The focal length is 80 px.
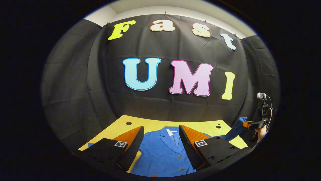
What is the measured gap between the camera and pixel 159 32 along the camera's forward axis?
1.723 ft

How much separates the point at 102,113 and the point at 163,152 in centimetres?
83.6

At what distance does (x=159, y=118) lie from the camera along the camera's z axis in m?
0.743

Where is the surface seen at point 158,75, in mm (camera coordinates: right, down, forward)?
(-12, -162, 619)

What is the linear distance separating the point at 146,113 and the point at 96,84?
2.189 ft

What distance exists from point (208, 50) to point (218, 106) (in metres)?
0.590

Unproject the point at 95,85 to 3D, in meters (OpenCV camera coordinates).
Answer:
(-0.713, -0.094, 0.670)

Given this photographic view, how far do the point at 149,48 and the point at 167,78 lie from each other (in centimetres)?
33.2

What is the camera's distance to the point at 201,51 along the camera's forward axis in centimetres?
52.9

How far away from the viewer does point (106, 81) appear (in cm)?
69.2

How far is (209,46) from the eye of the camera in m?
0.494

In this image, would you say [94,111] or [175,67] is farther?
[94,111]

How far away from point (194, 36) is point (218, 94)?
62.9cm

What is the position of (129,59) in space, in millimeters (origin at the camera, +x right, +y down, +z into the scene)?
(-263, -325, 600)

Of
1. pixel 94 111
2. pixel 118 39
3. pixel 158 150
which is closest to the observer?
pixel 158 150

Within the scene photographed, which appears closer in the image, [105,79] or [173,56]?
[173,56]

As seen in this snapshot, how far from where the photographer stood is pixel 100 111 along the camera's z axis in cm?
74.4

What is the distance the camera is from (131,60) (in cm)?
60.1

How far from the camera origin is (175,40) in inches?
20.92

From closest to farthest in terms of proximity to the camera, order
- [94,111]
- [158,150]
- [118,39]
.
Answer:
[158,150], [118,39], [94,111]

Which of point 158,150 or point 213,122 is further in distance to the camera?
point 213,122

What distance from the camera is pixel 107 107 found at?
787 millimetres

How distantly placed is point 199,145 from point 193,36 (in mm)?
812
